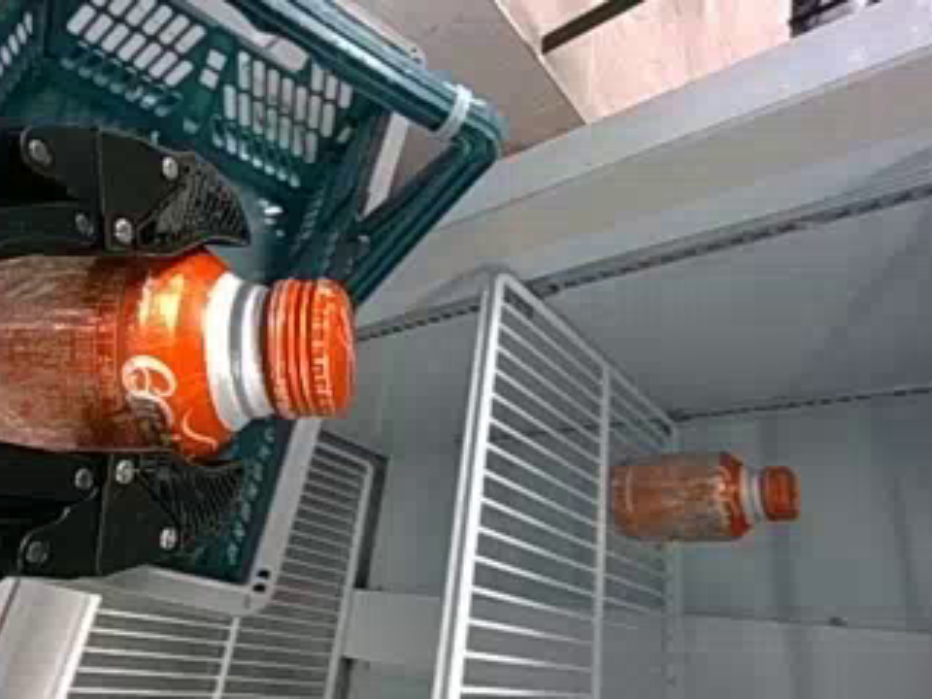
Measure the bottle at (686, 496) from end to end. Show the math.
Physical size ≈ 12.6 cm
Edges: (613, 496), (796, 496)
Size in the image = 796 - 613 = 183 px
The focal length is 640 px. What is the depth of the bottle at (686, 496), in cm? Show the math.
Distance = focal length * physical size / size in the image = 640 * 12.6 / 183 = 44.1 cm
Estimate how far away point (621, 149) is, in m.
0.340
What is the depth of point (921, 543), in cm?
51.6
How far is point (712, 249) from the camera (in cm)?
39.3
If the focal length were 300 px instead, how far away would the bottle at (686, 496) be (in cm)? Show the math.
Distance = focal length * physical size / size in the image = 300 * 12.6 / 183 = 20.7 cm
